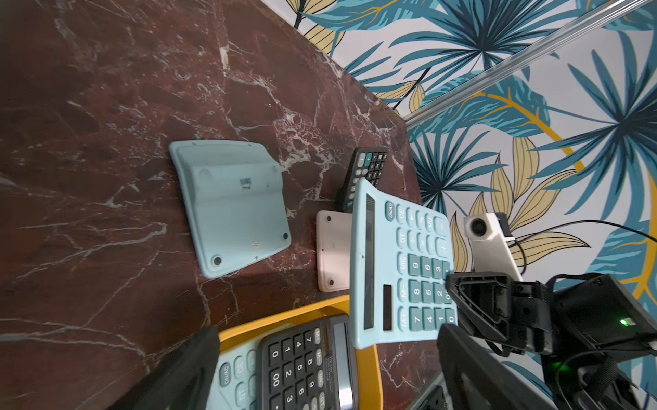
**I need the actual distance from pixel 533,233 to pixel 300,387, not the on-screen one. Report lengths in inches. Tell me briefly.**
Pixel 533,233 and pixel 300,387 sit about 27 inches from each other.

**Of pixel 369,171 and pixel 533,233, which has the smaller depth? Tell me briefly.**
Looking at pixel 369,171 and pixel 533,233, the camera sits closer to pixel 369,171.

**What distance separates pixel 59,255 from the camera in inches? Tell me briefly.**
Measured from the camera, pixel 59,255 is 7 inches away.

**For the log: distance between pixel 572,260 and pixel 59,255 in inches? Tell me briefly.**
Measured point to point, pixel 572,260 and pixel 59,255 are 35 inches apart.

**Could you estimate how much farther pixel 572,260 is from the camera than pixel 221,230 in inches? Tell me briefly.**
The front-to-back separation from pixel 221,230 back to pixel 572,260 is 12 inches.

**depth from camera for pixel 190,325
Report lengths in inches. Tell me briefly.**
The depth of pixel 190,325 is 9 inches.

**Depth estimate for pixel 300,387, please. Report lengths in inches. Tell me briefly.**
The camera sees pixel 300,387 at a depth of 10 inches.

